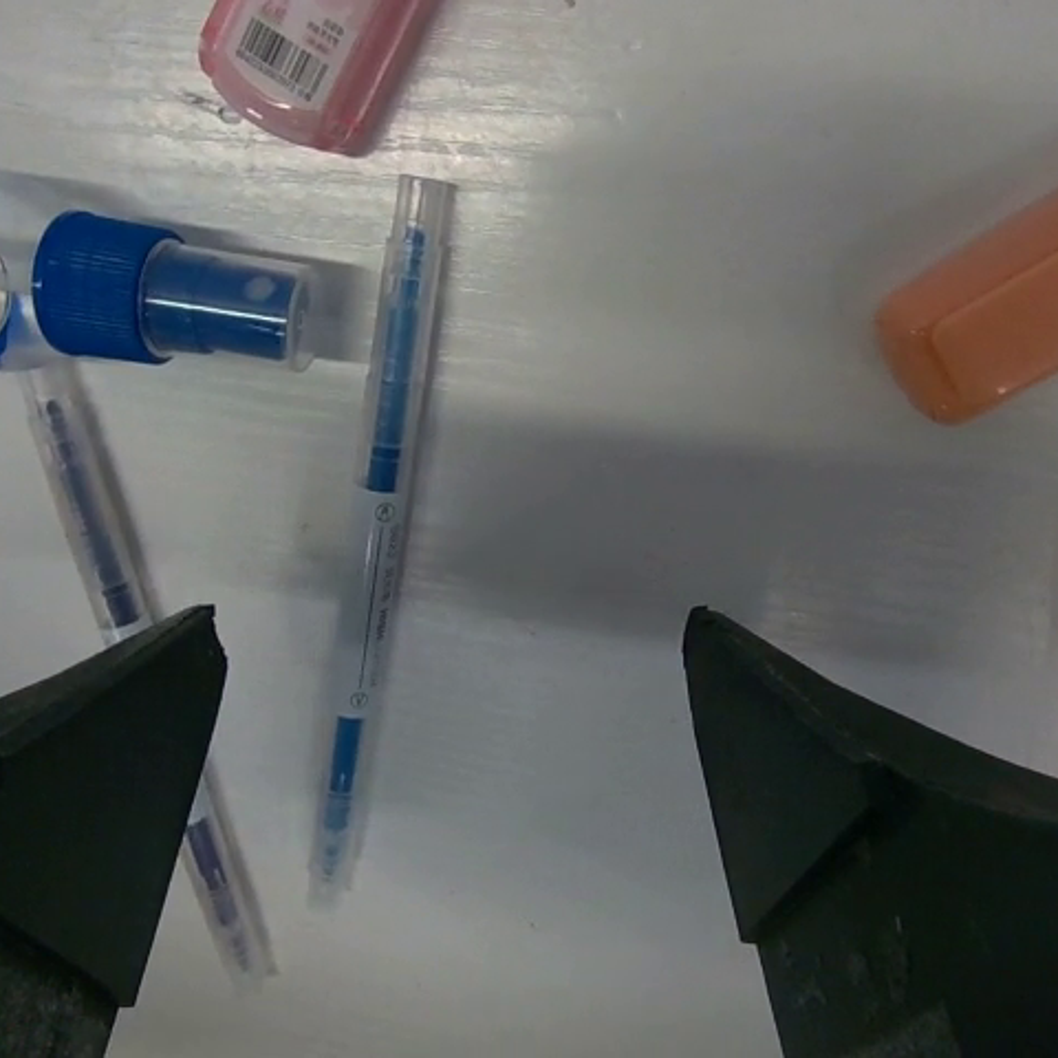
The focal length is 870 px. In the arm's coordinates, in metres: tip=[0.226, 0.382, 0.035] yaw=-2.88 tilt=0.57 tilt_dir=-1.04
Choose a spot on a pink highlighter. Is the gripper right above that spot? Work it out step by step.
Pink highlighter: at (311, 56)
Going straight down, the gripper lands at: (471, 591)
Error right in the picture ≈ -0.020 m
Error up in the picture ≈ 0.090 m
Picture right, in the arm's axes = (cos(yaw), sin(yaw)) = (cos(-2.88), sin(-2.88)) = (-0.966, -0.259)
Picture up, in the arm's axes = (-sin(yaw), cos(yaw)) = (0.259, -0.966)
Move = error right × picture right + error up × picture up = -0.020 × (-0.966, -0.259) + 0.090 × (0.259, -0.966) = (0.043, -0.082) m
Target = tip + move = (0.226, 0.382) + (0.043, -0.082) = (0.269, 0.300) m
Distance to move = √(0.043² + (-0.082)²) = 0.093 m
Lined up (within 0.02 m)? 0.093 ≥ 0.02, so no
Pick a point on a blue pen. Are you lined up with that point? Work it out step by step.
Blue pen: at (373, 552)
Going straight down, the gripper lands at: (471, 591)
Error right in the picture ≈ -0.019 m
Error up in the picture ≈ 0.007 m
Picture right, in the arm's axes = (cos(yaw), sin(yaw)) = (cos(-2.88), sin(-2.88)) = (-0.966, -0.259)
Picture up, in the arm's axes = (-sin(yaw), cos(yaw)) = (0.259, -0.966)
Move = error right × picture right + error up × picture up = -0.019 × (-0.966, -0.259) + 0.007 × (0.259, -0.966) = (0.020, -0.002) m
Target = tip + move = (0.226, 0.382) + (0.020, -0.002) = (0.246, 0.380) m
Distance to move = √(0.020² + (-0.002)²) = 0.02010 m
Lined up (within 0.02 m)? 0.02010 ≥ 0.02, so no
